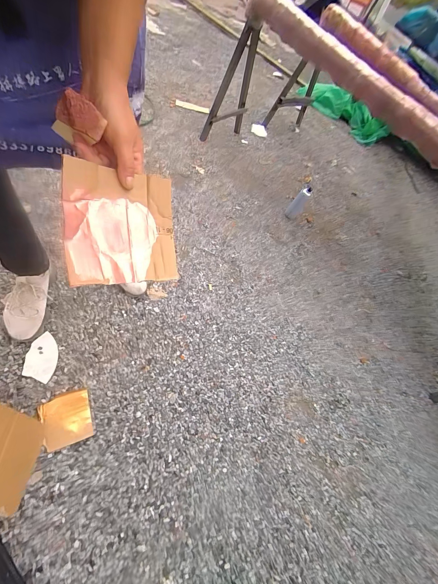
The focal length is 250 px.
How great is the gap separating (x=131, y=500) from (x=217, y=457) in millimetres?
242

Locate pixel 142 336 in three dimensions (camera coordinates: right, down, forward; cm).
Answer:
(-25.3, 14.8, 82.4)

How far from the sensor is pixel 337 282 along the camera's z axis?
4.184 feet

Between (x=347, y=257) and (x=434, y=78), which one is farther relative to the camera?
(x=434, y=78)

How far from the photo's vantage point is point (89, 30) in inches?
11.05

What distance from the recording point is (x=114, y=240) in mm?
340

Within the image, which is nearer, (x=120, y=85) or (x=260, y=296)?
(x=120, y=85)

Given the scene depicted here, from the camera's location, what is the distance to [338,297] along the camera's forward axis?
119.5 centimetres

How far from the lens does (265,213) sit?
1.268 m

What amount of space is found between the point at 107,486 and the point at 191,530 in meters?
0.240

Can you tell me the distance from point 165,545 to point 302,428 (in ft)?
1.650

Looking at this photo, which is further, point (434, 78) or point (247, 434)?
point (434, 78)

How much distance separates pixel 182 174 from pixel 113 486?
1244 millimetres

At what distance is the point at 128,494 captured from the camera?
2.048 ft

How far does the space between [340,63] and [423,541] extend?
1.685 metres

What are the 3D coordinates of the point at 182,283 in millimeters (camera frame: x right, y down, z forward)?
(-143, -33, 962)

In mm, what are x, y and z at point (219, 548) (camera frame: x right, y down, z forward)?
(2, 659, 638)

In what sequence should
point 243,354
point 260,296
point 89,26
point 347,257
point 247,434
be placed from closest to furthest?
point 89,26
point 247,434
point 243,354
point 260,296
point 347,257

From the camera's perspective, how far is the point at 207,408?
77.4 centimetres

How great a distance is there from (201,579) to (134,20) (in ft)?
3.470

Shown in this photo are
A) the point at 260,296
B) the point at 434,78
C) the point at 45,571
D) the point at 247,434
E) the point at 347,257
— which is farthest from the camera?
the point at 434,78

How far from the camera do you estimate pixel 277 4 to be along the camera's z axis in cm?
97.1

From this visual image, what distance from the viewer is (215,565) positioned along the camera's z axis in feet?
2.027
